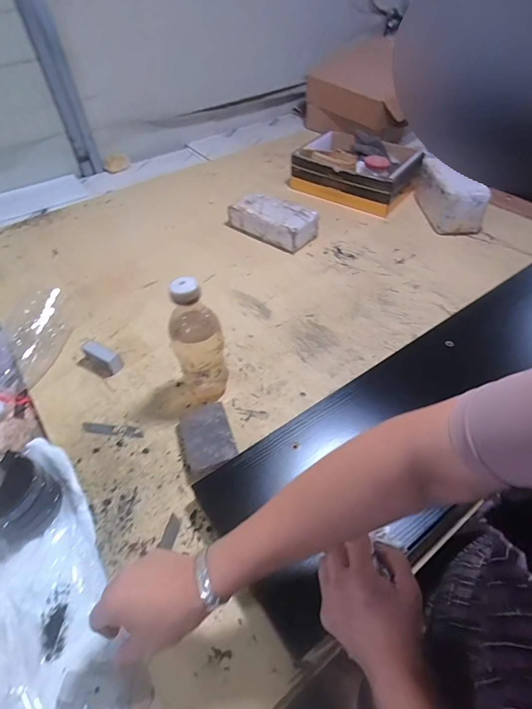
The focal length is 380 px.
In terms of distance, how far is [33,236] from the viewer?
1010 millimetres

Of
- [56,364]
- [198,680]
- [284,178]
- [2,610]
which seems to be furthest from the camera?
[284,178]

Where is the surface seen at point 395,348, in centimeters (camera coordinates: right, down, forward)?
(23.7, -1.1, 70.1)

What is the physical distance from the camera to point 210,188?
1.214 meters

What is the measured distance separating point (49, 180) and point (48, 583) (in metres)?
1.262

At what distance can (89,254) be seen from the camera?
96.7 cm

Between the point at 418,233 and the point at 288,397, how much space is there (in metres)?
0.615

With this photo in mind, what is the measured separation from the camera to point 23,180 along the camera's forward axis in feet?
4.200

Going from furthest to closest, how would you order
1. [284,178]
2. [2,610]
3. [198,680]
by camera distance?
1. [284,178]
2. [2,610]
3. [198,680]

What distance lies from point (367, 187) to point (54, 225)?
855 mm

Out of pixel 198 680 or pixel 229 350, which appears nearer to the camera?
pixel 198 680

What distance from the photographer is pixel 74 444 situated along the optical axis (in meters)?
0.589

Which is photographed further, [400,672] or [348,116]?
[348,116]

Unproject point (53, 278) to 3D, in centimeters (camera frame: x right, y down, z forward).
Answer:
(-49.7, -17.8, 89.6)

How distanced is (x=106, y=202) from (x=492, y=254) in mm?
1042

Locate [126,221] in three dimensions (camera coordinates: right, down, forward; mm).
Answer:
(-382, -365, 1051)

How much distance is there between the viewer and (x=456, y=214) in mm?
922

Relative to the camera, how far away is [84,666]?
1.358 ft

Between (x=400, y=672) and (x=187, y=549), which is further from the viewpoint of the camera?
(x=187, y=549)

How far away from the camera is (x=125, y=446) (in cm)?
58.1

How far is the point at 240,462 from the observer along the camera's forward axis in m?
0.536

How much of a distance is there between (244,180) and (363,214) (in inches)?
18.99

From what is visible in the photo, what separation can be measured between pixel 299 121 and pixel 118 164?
85.2 centimetres
